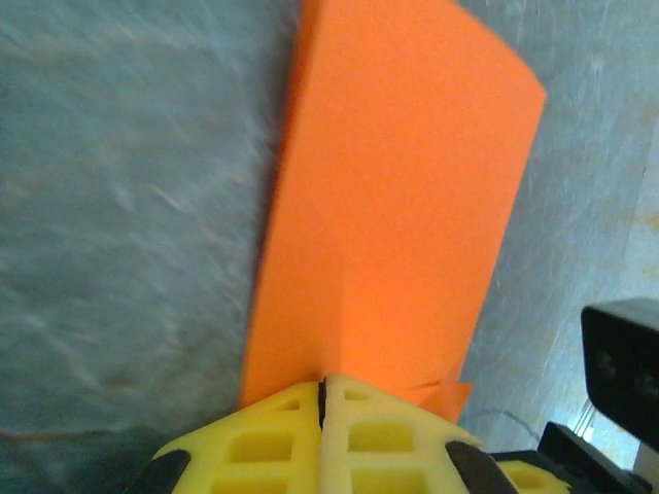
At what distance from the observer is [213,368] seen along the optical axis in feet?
0.24

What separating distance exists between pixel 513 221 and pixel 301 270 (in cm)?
12.7

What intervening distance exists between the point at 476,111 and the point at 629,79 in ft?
0.92

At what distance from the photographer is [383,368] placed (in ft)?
0.37

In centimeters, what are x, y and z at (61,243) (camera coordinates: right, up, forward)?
(-3.3, 0.1, 5.1)

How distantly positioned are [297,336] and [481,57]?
95 millimetres

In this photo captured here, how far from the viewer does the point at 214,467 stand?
59 millimetres

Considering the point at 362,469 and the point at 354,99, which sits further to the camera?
the point at 354,99

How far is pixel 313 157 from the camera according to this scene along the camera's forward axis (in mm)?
78

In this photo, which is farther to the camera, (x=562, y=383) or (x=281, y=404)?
(x=562, y=383)

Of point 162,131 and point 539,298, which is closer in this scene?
point 162,131

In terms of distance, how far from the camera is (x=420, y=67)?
0.10 metres

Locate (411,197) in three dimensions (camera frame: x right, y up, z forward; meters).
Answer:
(0.023, 0.013, 0.106)

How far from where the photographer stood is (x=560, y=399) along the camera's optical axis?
358mm

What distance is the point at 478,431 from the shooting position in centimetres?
19.6

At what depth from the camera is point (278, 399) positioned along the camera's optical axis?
79mm

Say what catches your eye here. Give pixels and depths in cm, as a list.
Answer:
- paper plane [402,206]: 10.4 cm

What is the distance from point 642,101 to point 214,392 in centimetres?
46.1
